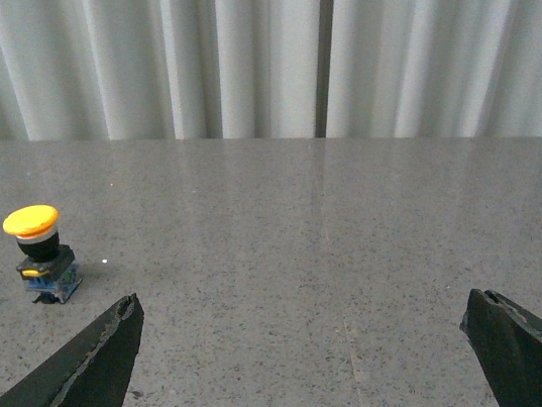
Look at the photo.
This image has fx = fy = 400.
yellow button pixel ... x=38, y=253
